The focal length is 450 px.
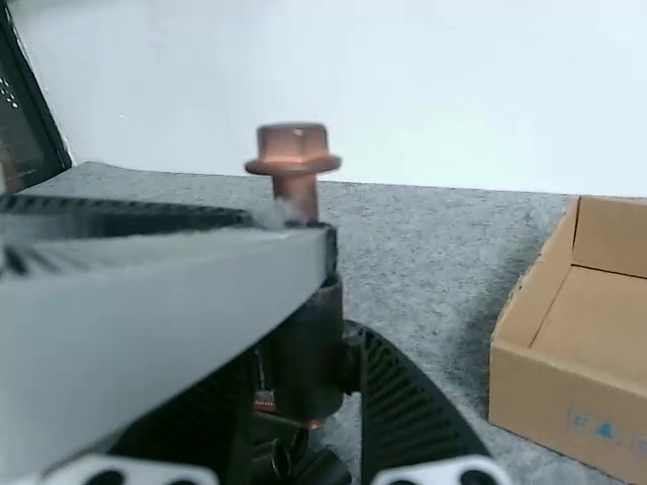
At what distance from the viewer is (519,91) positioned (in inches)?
15.00

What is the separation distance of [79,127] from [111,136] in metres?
0.057

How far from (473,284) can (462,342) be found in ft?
0.185

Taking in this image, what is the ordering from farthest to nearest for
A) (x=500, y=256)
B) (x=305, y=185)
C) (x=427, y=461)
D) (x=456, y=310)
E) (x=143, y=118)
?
(x=143, y=118) > (x=500, y=256) > (x=456, y=310) > (x=305, y=185) > (x=427, y=461)

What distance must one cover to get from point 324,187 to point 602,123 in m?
0.253

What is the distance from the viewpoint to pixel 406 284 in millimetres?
313

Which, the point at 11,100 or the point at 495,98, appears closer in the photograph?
the point at 495,98

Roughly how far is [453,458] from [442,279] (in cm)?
24.0

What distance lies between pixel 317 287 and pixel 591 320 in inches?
8.52

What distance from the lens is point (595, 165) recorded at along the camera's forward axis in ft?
1.266

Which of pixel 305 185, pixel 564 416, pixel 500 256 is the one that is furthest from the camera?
pixel 500 256

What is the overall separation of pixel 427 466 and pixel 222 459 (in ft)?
0.118

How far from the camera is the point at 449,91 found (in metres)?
0.402

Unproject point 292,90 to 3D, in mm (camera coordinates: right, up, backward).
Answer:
(-44, 154, -461)

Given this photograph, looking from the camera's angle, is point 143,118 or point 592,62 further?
point 143,118

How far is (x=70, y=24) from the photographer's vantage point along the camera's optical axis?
1.737ft

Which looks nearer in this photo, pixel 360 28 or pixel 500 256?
pixel 500 256

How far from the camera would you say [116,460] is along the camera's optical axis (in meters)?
0.072

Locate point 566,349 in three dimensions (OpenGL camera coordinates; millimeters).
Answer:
(123, -56, -244)

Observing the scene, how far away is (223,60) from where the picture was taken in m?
0.473

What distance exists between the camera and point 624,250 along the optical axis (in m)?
0.278

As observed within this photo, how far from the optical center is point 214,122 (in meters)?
0.519

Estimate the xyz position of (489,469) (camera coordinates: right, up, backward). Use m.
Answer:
(0.025, -0.037, -0.074)
